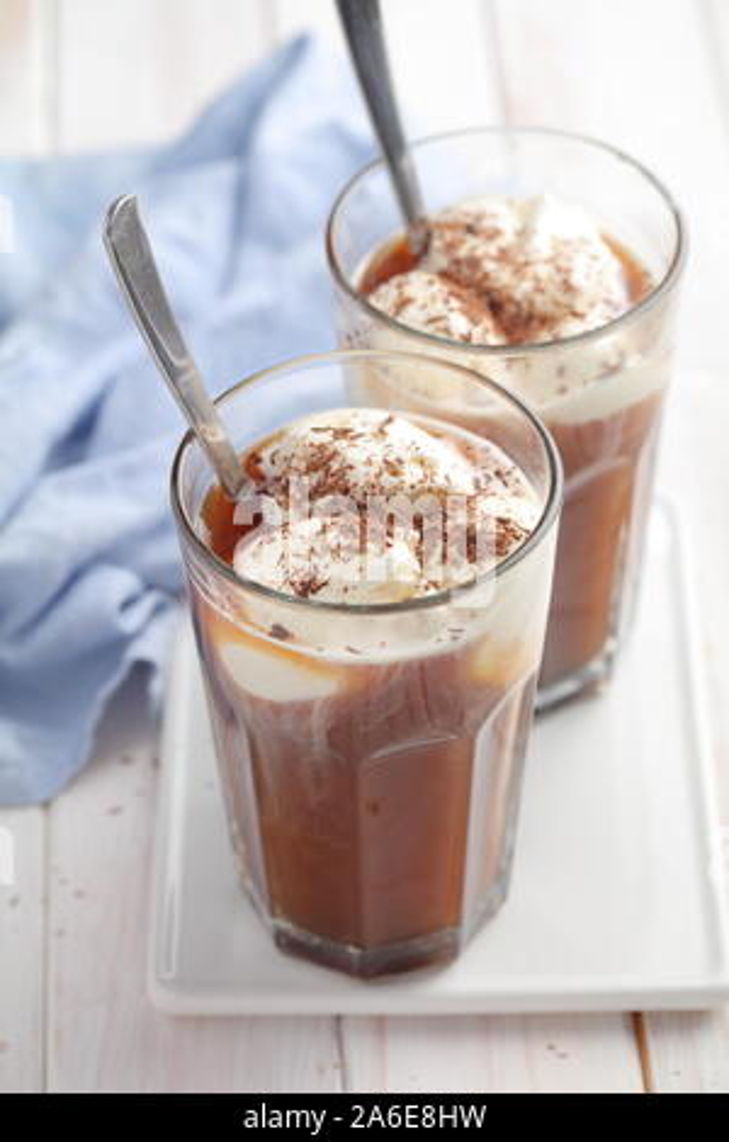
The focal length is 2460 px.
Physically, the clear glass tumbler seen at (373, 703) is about 14.6 cm in length.
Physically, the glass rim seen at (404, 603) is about 8.7 cm in length.
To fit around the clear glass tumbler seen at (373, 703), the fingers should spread 7.6 cm.
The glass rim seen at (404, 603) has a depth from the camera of 52.8 cm.
